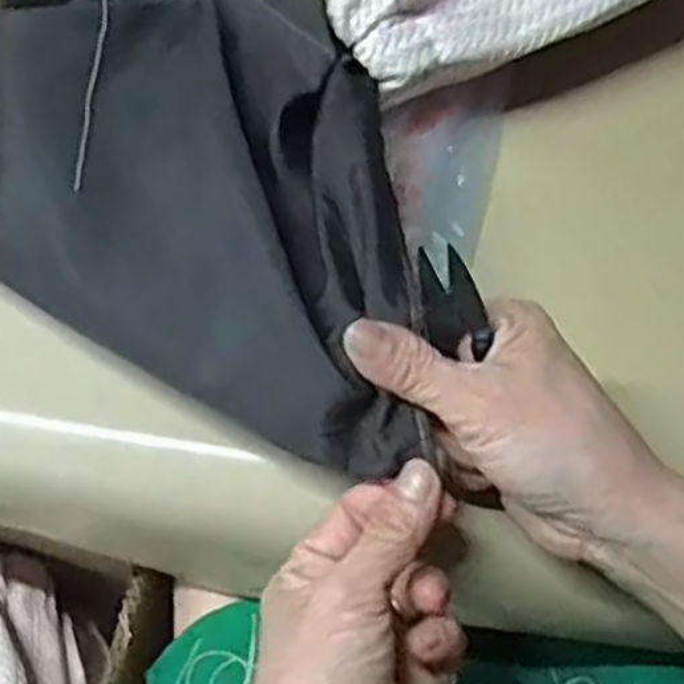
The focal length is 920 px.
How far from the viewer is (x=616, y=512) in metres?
0.305

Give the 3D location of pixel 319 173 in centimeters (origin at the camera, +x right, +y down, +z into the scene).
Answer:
(-0.9, -7.0, 37.5)

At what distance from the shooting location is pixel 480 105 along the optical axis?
0.469 metres

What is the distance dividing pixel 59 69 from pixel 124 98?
0.113ft

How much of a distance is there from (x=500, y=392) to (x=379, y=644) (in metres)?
0.090

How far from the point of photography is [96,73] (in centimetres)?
39.9

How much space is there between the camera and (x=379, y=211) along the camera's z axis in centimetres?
36.5

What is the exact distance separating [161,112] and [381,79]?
4.18 inches

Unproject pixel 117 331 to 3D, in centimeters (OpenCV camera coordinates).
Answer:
(-8.6, -0.5, 35.0)

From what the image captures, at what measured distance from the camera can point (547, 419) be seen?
30.9 cm

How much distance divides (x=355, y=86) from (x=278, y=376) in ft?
0.475

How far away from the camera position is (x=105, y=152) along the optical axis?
0.381 meters

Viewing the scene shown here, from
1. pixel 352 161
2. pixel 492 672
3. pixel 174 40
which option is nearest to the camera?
pixel 352 161

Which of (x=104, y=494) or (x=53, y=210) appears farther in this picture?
(x=104, y=494)

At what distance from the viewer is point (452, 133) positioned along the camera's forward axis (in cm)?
46.1

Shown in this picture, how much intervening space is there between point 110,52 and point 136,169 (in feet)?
0.227

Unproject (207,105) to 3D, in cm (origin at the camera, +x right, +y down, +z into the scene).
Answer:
(-5.8, -10.2, 38.8)

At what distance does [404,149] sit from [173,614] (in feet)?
0.904

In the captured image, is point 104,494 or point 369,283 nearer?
point 369,283

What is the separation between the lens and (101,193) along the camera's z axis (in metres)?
0.371

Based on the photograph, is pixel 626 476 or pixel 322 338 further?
pixel 322 338

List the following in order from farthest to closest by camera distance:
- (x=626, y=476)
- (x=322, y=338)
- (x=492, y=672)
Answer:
(x=492, y=672) → (x=322, y=338) → (x=626, y=476)

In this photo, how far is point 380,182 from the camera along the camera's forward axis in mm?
378
